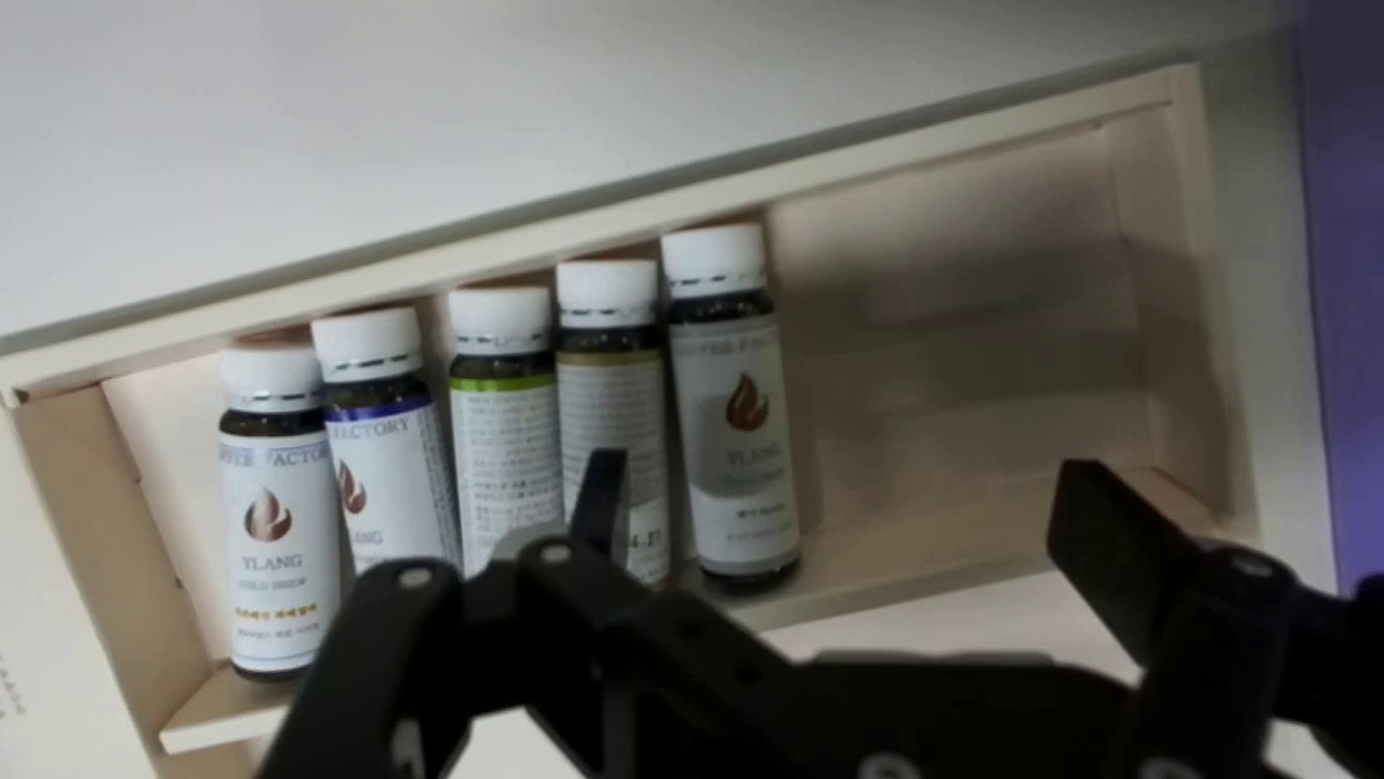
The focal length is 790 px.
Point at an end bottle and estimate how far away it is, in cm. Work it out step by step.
Position in the image: (741, 433)
Endpoints: (710, 228), (752, 581)
Apparent size = √((752 − 710)² + (581 − 228)²) = 355 px
Actual size ≈ 7.9 cm
Depth = focal length × actual size ÷ apparent size = 790 × 7.9 ÷ 355 = 17.6 cm
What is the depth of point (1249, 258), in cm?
18.2
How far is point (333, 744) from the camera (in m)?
0.080
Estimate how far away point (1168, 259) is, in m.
0.171
